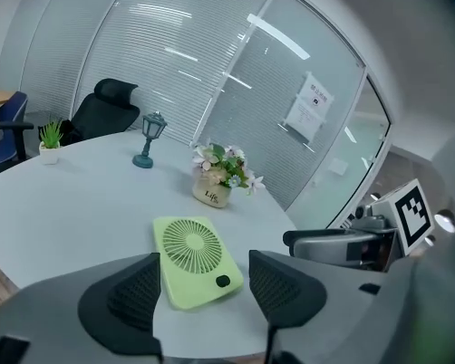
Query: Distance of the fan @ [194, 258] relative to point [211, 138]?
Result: 90.1 centimeters.
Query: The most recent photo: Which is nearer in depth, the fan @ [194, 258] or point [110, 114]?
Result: The fan @ [194, 258].
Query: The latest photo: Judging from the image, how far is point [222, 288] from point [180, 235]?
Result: 11.0 centimeters.
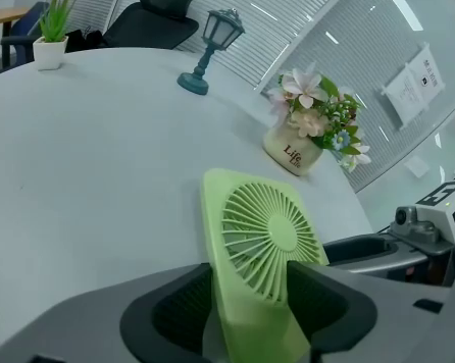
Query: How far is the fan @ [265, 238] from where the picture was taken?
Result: 10.4 centimeters.
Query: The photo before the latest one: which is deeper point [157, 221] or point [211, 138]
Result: Point [211, 138].
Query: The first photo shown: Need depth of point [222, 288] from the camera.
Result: 17.6 centimeters.
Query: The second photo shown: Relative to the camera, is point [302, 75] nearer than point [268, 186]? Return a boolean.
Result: False
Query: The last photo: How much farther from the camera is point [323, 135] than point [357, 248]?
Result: 10.1 centimeters.
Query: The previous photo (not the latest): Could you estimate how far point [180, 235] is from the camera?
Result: 21.5 centimeters.
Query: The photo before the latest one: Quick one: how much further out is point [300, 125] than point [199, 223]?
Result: 76.2 centimeters.
